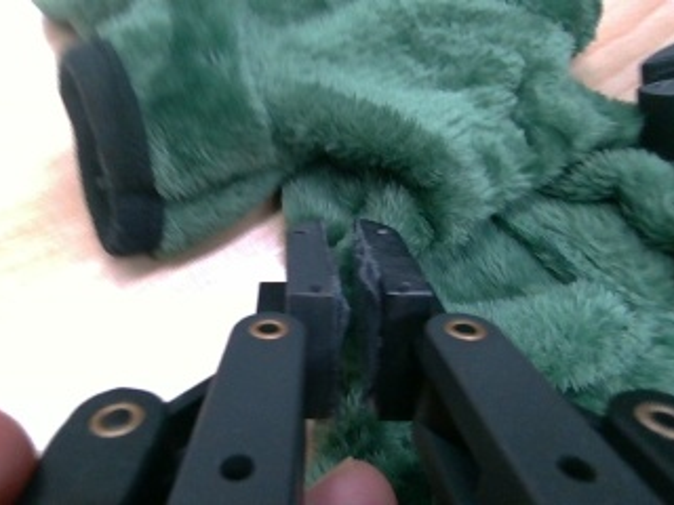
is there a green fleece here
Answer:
yes
